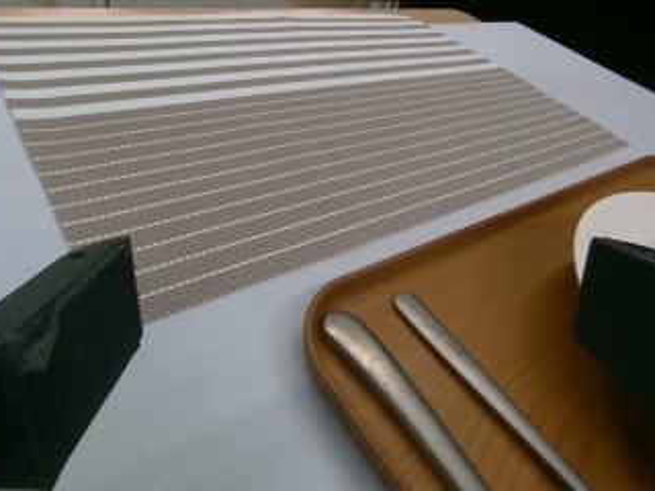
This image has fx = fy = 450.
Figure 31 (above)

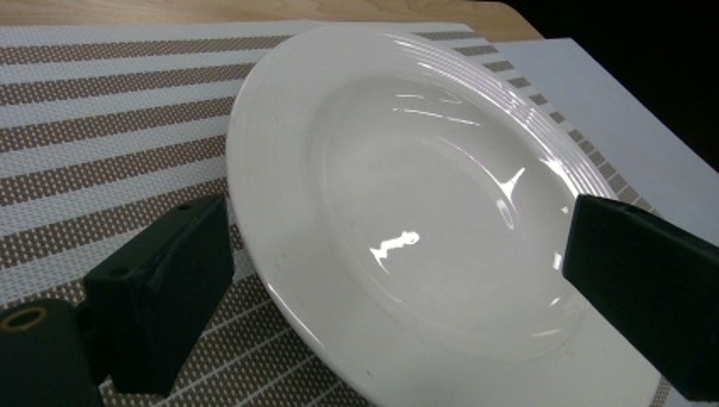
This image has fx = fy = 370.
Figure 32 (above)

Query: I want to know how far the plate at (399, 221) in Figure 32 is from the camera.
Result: about 17.8 cm
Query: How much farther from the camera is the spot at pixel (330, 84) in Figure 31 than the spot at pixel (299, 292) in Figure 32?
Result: 24.5 cm
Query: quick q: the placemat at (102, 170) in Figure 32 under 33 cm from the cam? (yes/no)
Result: yes
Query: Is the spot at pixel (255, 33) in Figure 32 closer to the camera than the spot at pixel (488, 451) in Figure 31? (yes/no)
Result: no
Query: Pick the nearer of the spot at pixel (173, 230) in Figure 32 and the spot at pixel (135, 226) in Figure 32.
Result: the spot at pixel (173, 230) in Figure 32
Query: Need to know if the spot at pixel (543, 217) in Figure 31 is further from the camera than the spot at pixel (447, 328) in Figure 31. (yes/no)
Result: yes
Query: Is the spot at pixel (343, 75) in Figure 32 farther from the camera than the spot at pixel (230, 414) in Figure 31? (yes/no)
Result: yes
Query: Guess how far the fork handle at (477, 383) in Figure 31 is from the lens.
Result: about 17.7 cm
